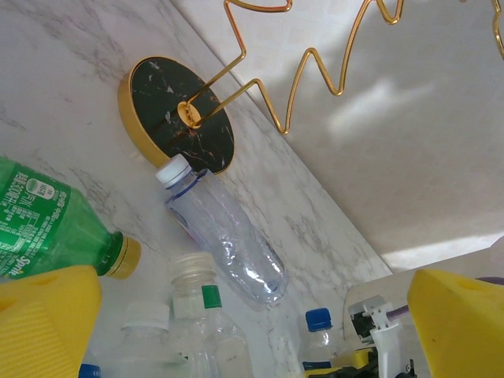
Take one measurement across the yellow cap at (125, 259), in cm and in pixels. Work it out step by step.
Actual span: about 2.8 cm
Opposite edges: (117, 278), (135, 240)
Apparent span = sqrt((135 - 117)^2 + (278 - 240)^2) = 42 px
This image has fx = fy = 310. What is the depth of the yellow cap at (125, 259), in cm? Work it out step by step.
Depth = focal length * actual span / apparent span = 310 * 2.8 / 42 = 20.7 cm
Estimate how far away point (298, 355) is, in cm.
38.2
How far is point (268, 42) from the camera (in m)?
0.480
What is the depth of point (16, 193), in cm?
14.8
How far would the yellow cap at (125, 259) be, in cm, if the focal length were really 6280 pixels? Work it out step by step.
Depth = focal length * actual span / apparent span = 6280 * 2.8 / 42 = 418.7 cm
